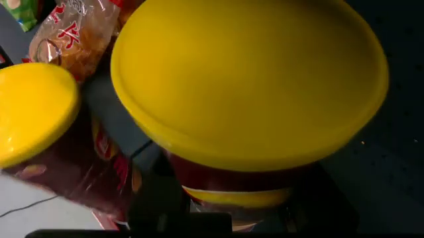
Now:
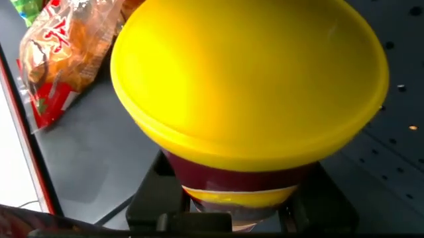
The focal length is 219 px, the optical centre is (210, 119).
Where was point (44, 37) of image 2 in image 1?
[58, 36]
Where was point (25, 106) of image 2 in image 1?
hidden
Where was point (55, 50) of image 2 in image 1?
[67, 47]
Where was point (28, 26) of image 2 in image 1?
[25, 31]
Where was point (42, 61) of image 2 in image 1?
[56, 55]
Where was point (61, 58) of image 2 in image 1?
[70, 53]
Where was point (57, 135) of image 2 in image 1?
hidden
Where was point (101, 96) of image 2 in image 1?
[101, 84]
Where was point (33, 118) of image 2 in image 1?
hidden
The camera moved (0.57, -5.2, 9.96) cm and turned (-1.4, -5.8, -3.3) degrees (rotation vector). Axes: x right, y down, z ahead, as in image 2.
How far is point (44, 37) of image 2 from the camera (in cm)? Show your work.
Match in image 1: (58, 36)
Lens distortion: small
Without the rotation = (58, 36) rotated by (1.4, 5.8, 3.3) degrees = (92, 27)
Shift in x = 92 - 44 = 48 px
Pixels from centre = 92 - 210 = -118 px
Depth = (focal length × move right - pixels from centre × move ahead) / shift = (219 × 0.57 - (-118) × 9.96) / 48 = (124.83 - (-1175.28)) / 48 = 1300.11 / 48 = 27.1 cm
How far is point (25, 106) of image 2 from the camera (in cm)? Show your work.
Match in image 1: hidden, so can't triangulate
Estimated depth ≈ 32.5 cm
